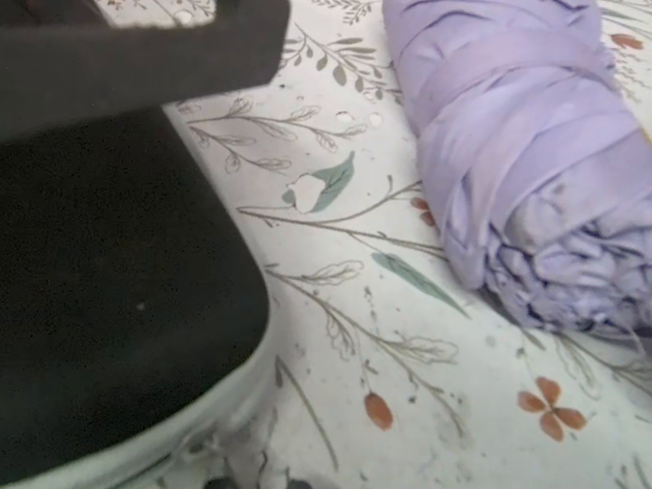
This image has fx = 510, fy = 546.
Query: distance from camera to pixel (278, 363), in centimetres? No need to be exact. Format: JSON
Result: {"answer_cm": 13}
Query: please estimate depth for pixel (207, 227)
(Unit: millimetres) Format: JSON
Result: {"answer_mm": 109}
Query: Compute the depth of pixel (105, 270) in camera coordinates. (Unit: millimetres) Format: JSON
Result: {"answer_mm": 93}
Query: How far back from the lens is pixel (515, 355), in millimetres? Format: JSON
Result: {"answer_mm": 141}
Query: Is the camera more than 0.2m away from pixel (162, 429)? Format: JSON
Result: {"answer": false}
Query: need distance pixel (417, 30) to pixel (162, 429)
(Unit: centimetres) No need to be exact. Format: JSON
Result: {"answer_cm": 15}
